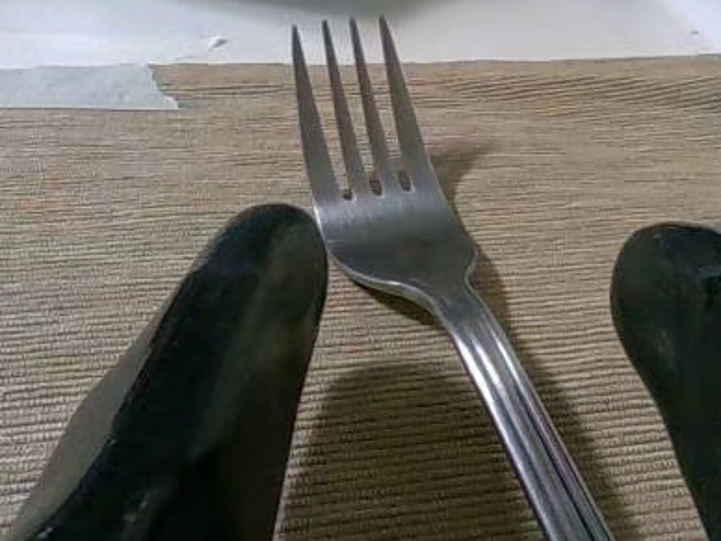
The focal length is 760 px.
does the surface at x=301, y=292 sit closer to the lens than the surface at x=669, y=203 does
Yes
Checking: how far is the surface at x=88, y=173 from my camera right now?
149 mm
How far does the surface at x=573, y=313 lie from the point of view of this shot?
125 mm
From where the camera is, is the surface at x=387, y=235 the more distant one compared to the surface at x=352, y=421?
Yes
